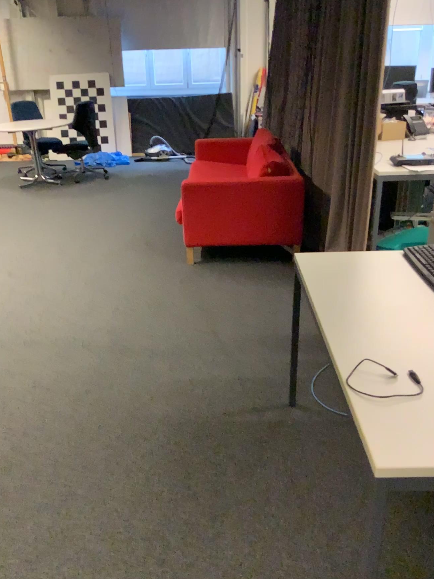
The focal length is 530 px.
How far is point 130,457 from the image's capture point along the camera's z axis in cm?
211

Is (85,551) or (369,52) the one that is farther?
(369,52)

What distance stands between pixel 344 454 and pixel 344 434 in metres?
0.13

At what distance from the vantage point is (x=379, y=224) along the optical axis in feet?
13.5

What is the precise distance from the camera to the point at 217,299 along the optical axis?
11.2 feet

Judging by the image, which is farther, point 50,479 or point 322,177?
point 322,177

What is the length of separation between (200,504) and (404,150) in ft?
9.83

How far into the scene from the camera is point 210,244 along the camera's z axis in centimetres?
398

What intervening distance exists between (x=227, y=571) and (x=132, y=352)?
1391 millimetres

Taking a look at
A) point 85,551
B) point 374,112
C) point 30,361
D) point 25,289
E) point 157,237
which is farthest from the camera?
point 157,237

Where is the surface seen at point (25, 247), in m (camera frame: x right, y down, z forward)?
(-1.61, -0.35, 4.42)

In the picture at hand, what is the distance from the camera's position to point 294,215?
3.89 meters

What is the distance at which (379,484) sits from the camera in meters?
1.08

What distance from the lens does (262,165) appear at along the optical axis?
423 cm

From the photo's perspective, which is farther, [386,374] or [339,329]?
[339,329]

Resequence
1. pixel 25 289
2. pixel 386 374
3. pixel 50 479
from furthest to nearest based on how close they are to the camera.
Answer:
pixel 25 289
pixel 50 479
pixel 386 374

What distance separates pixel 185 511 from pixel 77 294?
6.58 feet

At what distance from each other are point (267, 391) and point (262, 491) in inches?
24.3

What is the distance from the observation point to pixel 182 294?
11.5 ft

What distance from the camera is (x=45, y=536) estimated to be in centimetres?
177

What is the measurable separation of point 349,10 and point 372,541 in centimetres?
323

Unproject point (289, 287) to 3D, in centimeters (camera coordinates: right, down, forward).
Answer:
(49, -1, 353)

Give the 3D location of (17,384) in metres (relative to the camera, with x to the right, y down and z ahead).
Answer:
(-0.97, 0.47, 2.58)
